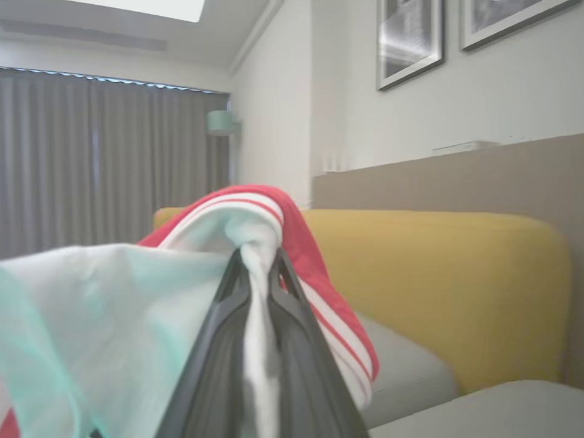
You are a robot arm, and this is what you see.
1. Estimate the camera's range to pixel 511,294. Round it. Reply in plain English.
That's 0.7 m.
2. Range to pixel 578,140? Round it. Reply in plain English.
Pixel 578,140 sits about 0.8 m away.
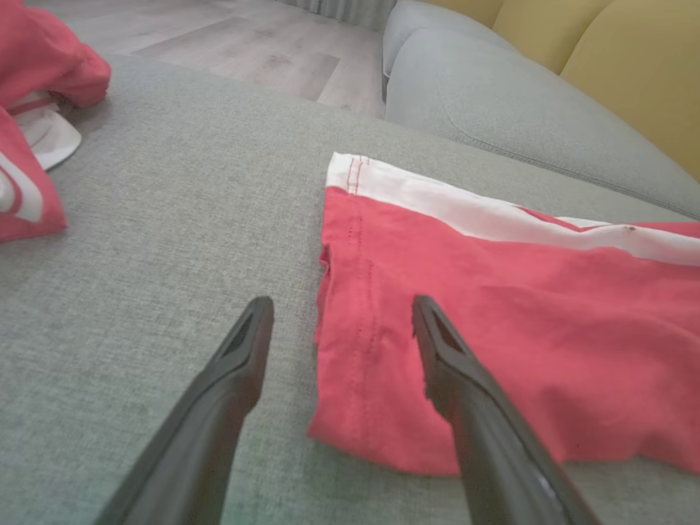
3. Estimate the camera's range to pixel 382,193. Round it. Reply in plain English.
That's 0.2 m.
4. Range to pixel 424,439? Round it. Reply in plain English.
Pixel 424,439 sits about 0.1 m away.
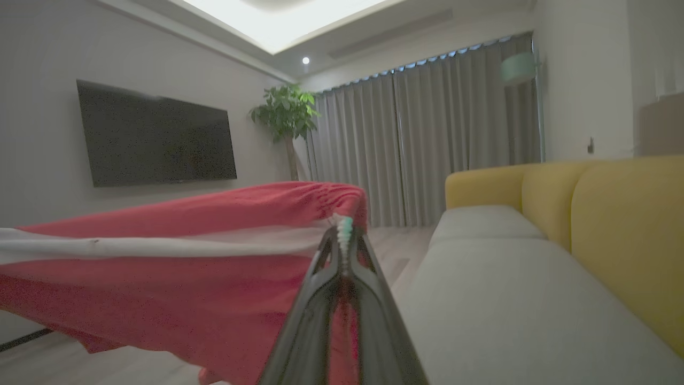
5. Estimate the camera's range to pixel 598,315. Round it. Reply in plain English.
That's 0.5 m.
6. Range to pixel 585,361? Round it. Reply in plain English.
Pixel 585,361 sits about 0.4 m away.
